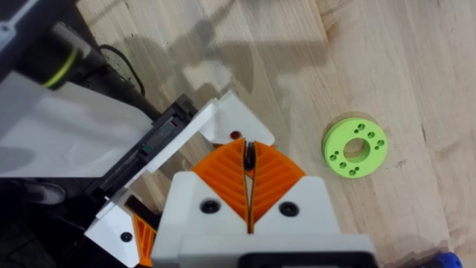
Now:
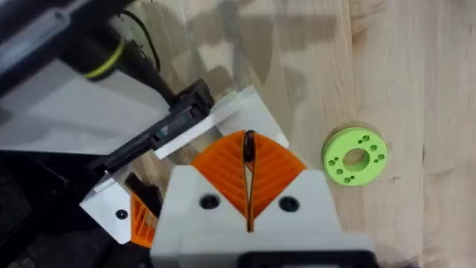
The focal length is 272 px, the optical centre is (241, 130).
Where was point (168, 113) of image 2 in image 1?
[151, 127]
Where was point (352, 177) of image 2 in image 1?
[357, 168]
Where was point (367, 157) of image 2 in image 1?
[367, 145]
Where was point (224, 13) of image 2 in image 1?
[201, 33]
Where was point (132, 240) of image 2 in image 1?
[140, 262]
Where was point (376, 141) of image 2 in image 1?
[372, 127]
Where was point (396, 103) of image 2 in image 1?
[383, 88]
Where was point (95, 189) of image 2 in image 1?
[97, 216]
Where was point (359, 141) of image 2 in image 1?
[355, 131]
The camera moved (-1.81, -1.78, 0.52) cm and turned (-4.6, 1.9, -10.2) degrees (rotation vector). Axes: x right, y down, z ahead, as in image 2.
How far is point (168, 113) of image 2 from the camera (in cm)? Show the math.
Match in image 1: (151, 127)
Lens distortion: small
Corrected for the turn = (151, 127) rotated by (4.6, -1.9, 10.2) degrees = (144, 88)
Parallax in y = 88 - 113 = -25 px
Pixels from centre = 88 - 130 = -42 px
Depth = (focal length * move down - pixels from centre * move ahead) / parallax = (272 * (-1.78) - (-42) * 0.52) / (-25) = (-484.16 - (-21.84)) / (-25) = -462.32 / (-25) = 18.5 cm
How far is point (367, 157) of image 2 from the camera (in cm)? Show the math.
Match in image 1: (367, 145)
Lens distortion: small
Corrected for the turn = (367, 145) rotated by (4.6, -1.9, 10.2) degrees = (353, 144)
Parallax in x = 353 - 367 = -14 px
Pixels from centre = 353 - 241 = 112 px
Depth = (focal length * move right - pixels from centre * move ahead) / parallax = (272 * (-1.81) - 112 * 0.52) / (-14) = (-492.32 - 58.24) / (-14) = -550.56 / (-14) = 39.3 cm
